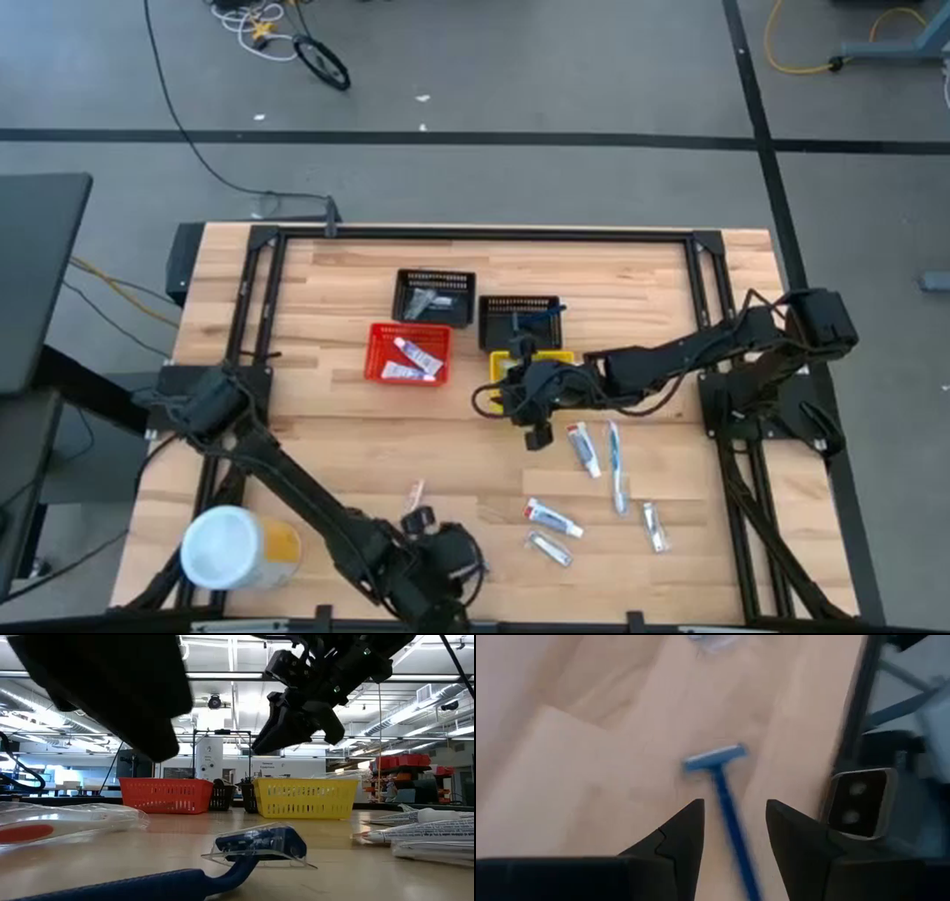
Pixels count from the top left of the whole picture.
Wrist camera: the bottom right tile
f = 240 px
Operator: Could you estimate how far the dark blue razor @ (x=723, y=794) is from the fingertips of the gripper?
Robot: 5.0 centimetres.
